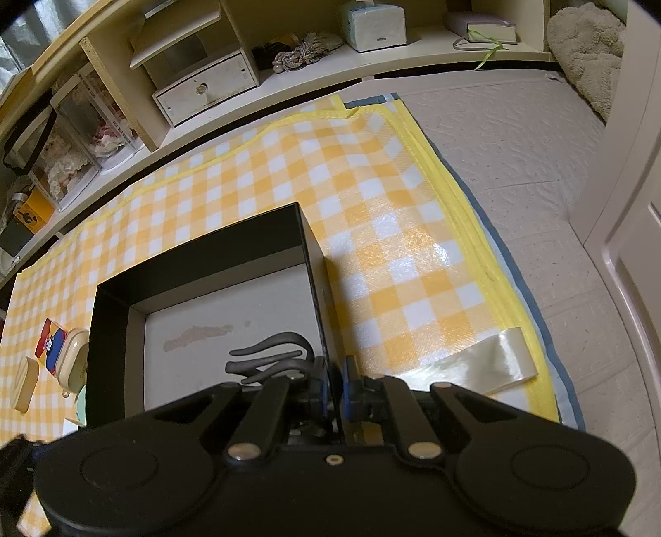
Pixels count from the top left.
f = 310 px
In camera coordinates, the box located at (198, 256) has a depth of 20.8cm.
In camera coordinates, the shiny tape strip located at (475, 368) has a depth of 16.1cm.
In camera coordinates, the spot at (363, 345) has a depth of 20.8cm.
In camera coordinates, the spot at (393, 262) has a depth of 22.8cm.
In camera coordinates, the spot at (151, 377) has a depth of 23.6cm.
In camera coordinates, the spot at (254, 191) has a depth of 30.0cm.
